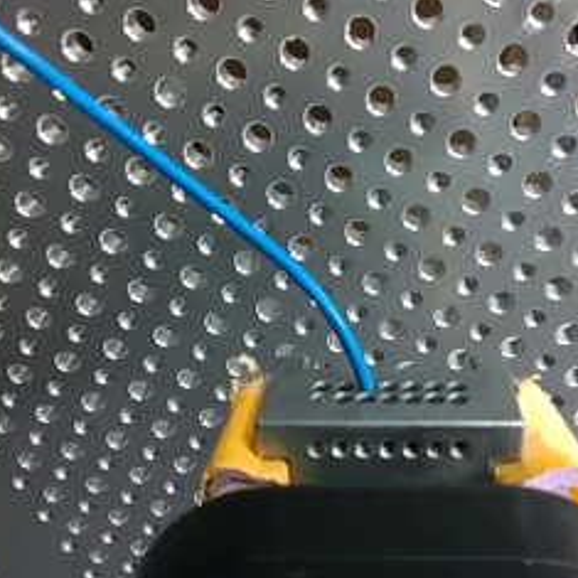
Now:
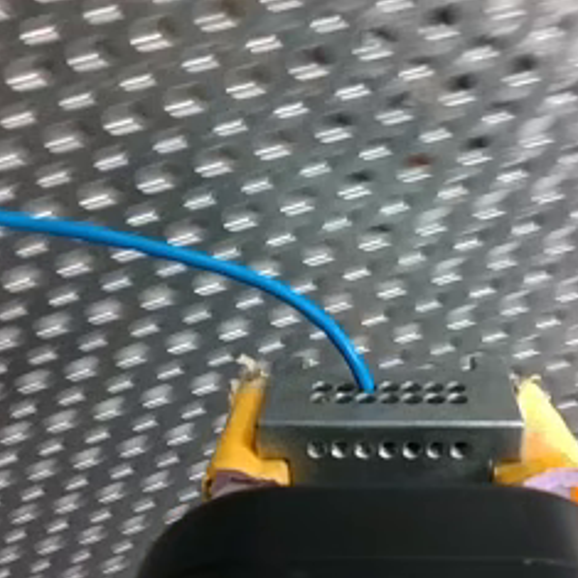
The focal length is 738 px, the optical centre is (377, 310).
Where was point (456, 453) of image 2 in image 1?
moved
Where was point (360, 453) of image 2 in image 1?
moved
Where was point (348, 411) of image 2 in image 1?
moved
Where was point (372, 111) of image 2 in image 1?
out of view
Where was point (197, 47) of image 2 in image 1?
out of view
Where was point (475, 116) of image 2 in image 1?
out of view
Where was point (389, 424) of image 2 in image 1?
moved
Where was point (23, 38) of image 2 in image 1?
out of view
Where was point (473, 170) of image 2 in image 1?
out of view
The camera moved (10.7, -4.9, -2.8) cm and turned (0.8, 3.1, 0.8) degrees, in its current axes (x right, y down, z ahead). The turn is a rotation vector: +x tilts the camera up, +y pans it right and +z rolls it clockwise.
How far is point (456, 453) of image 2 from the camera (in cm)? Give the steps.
Same point in image 1: it moved, so can't triangulate
Estimated depth ≈ 11.4 cm
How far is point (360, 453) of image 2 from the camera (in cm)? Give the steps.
Same point in image 1: it moved, so can't triangulate
Estimated depth ≈ 11.5 cm
